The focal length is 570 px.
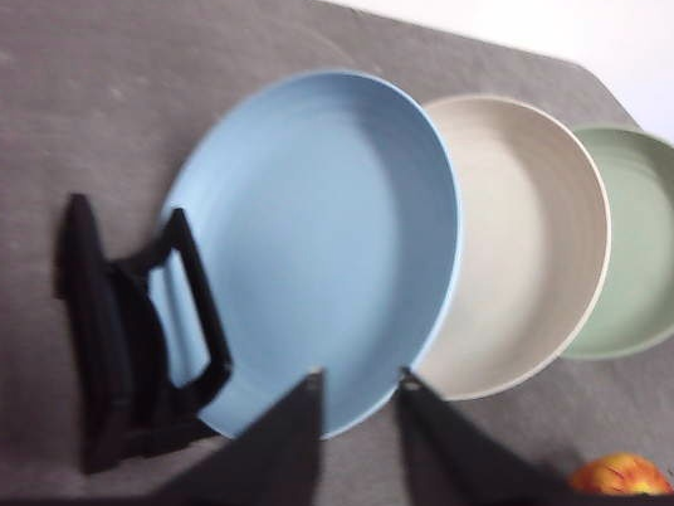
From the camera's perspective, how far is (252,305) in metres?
0.331

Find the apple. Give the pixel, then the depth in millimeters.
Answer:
(619, 475), 361 millimeters

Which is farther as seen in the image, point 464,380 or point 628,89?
point 628,89

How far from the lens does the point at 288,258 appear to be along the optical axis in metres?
0.327

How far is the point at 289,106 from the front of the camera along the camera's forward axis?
1.098 feet

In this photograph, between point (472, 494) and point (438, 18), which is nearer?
point (472, 494)

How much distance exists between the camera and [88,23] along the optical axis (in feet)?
1.671

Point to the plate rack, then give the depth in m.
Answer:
[113, 346], 0.254 m

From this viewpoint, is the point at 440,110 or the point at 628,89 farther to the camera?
the point at 628,89

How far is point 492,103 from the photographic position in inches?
14.53

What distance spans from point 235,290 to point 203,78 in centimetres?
26.9

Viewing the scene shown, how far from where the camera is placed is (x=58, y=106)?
43.5 cm

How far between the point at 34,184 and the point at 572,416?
0.439 m

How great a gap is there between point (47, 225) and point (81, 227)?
3.79 inches

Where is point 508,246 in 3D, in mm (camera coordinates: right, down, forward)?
(110, -4, 361)

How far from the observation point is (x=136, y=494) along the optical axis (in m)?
0.293

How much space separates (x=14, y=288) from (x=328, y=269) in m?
0.181

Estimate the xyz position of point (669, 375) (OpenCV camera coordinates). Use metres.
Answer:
(0.333, 0.123, 0.558)

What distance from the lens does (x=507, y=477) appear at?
81 mm

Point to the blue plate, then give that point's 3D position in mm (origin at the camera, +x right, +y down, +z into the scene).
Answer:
(321, 239), at (-9, -7, 317)
